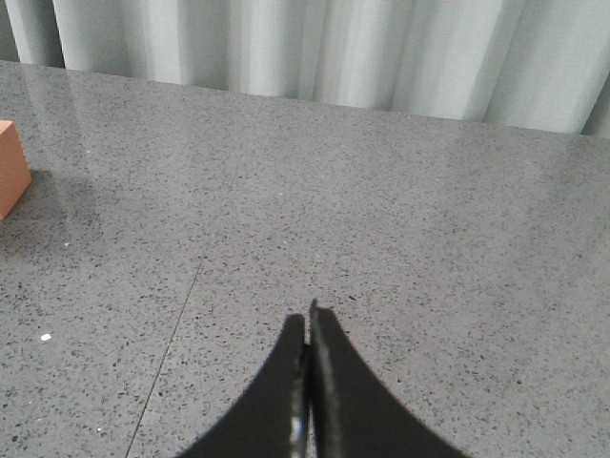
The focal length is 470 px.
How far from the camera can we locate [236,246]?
1.299 ft

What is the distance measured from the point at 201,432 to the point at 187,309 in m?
0.092

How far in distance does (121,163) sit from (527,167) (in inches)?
18.00

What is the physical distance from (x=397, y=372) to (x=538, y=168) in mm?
368

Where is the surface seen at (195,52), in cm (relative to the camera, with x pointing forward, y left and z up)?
(62.6, 14.1, 21.9)

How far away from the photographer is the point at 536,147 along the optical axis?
60.7 centimetres

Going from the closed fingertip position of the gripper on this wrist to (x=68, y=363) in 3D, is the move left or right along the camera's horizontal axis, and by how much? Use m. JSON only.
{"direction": "left", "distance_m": 0.149}

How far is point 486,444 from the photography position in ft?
0.922

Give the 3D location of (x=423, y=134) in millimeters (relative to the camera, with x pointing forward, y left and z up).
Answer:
(603, -156, 107)

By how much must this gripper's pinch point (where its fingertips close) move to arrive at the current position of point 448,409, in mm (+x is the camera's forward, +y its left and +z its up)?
(180, -89, -88)

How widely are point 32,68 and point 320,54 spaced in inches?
15.33

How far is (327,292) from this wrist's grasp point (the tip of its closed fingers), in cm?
25.0

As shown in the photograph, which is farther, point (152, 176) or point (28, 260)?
point (152, 176)

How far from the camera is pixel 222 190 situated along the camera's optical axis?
18.08 inches

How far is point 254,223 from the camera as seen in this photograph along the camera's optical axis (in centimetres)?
42.3

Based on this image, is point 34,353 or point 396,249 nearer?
point 34,353

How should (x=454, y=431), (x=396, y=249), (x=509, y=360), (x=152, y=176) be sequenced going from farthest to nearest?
(x=152, y=176), (x=396, y=249), (x=509, y=360), (x=454, y=431)

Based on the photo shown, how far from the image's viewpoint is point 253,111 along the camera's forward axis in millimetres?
605

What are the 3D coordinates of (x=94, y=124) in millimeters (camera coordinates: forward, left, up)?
(537, 235, 106)

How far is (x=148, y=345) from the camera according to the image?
31.1 cm

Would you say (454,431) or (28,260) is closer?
(454,431)

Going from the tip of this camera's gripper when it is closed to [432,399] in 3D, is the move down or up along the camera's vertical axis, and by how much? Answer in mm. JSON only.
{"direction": "down", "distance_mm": 83}

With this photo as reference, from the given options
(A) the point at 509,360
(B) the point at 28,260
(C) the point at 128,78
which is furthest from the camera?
(C) the point at 128,78

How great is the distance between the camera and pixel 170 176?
1.541 feet

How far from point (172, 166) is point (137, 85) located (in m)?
0.210

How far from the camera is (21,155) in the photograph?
41.6 cm

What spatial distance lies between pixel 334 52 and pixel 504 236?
0.339 m
